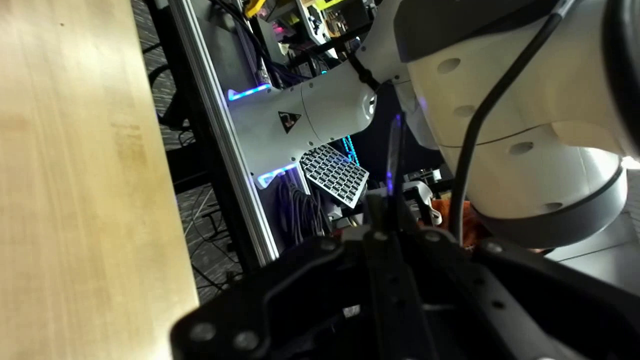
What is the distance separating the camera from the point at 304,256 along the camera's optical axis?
4.42 inches

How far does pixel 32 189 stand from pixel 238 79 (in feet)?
1.90

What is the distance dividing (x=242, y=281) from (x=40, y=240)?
0.14 metres

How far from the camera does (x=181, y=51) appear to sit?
0.57 m

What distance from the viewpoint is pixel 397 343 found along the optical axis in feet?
0.24

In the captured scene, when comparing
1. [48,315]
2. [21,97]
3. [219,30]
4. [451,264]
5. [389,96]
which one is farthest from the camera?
[389,96]

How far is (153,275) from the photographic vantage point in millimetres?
238

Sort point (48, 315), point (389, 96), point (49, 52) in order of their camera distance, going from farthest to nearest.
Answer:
point (389, 96)
point (49, 52)
point (48, 315)

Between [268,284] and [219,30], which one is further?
[219,30]

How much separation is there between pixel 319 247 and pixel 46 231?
0.15 meters

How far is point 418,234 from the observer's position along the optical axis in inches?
5.10

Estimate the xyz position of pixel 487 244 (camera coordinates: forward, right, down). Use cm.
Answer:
(12.1, 5.5, 2.1)

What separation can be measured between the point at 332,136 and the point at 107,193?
40.7cm

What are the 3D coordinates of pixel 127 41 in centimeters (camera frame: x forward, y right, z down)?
(29.0, -15.2, -11.0)

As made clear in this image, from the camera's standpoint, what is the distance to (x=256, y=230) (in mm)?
577

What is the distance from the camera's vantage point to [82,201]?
0.21m

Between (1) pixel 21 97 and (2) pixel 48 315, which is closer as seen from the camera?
(2) pixel 48 315

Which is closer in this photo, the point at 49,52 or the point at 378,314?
the point at 378,314

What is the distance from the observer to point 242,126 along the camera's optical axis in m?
0.60

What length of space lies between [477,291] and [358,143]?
1.12m

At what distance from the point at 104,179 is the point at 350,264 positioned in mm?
180

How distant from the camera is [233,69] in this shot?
720 millimetres

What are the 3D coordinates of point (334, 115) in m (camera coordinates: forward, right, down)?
(0.569, 0.022, -0.101)
